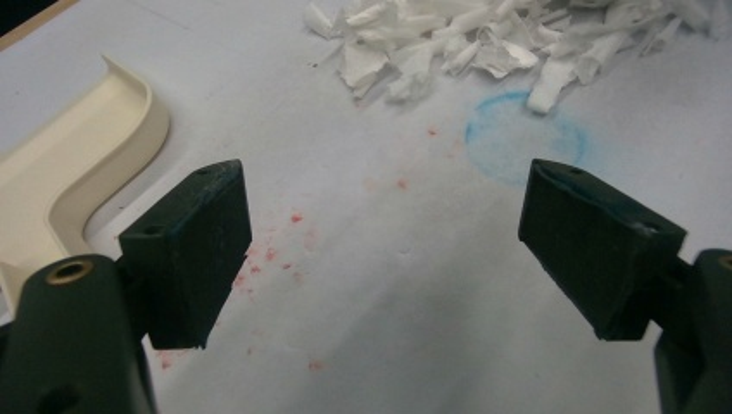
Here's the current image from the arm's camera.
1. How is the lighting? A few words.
Dim, with soft shadows
2. If I drew a straight line from the scraps @ 482,43 to the surface at 691,90, how long would it be?
87 mm
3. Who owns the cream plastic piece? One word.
Unknown
4. distance camera the scraps @ 482,43
184 mm
5. Camera-to-surface at 161,302 range?
73 mm
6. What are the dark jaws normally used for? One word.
Gripping
7. Taking 77 mm as the threshold, is the surface at 691,90 beyond it from the camera? (yes/no)
Yes
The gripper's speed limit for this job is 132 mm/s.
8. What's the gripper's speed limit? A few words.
132 mm/s
